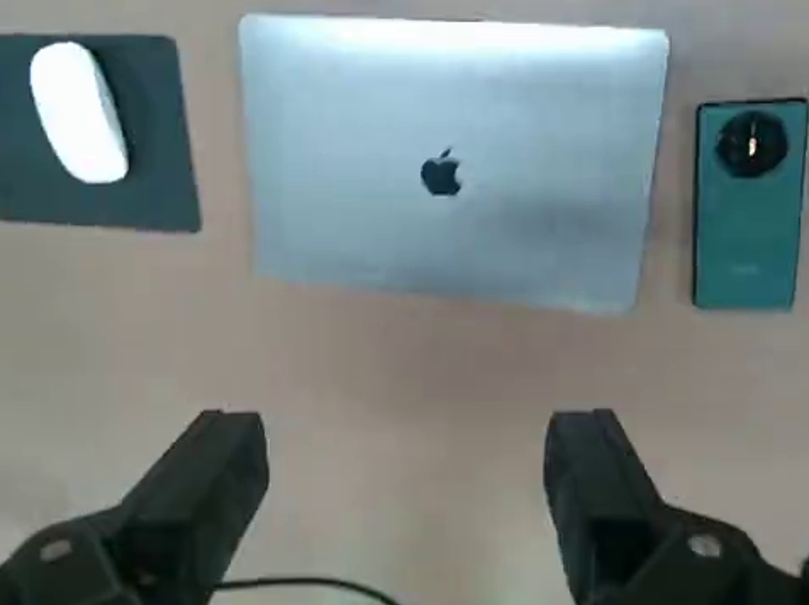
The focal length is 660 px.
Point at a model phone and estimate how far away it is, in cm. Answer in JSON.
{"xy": [748, 205], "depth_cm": 46.1}
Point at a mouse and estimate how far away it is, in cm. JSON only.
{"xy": [80, 111], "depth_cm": 51.1}
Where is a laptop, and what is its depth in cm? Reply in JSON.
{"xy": [448, 160], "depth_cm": 48.9}
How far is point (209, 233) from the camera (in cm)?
55.6
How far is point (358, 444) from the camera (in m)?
0.605
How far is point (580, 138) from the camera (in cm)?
46.4
